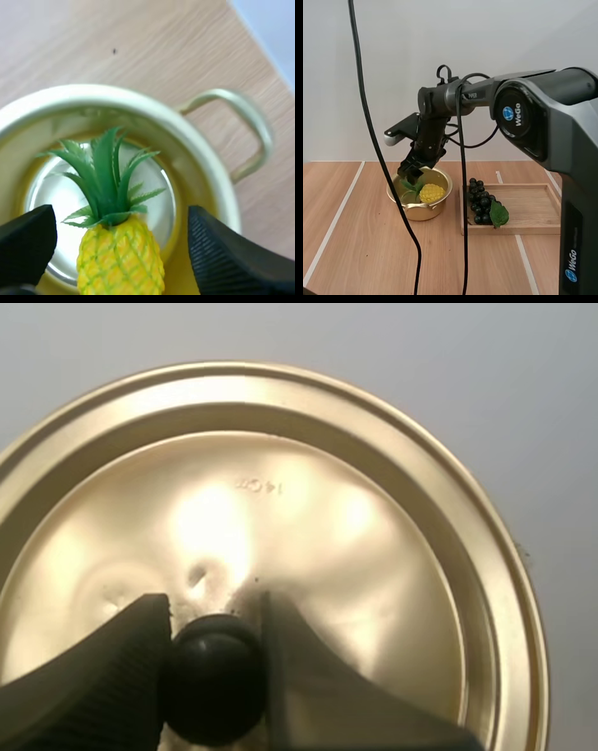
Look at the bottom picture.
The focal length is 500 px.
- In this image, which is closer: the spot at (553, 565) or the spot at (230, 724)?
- the spot at (230, 724)
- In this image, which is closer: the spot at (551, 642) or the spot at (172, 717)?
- the spot at (172, 717)
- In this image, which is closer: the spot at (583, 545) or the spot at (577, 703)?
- the spot at (583, 545)
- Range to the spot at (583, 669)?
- about 45.3 cm
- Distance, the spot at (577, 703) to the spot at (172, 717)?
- about 47.4 cm
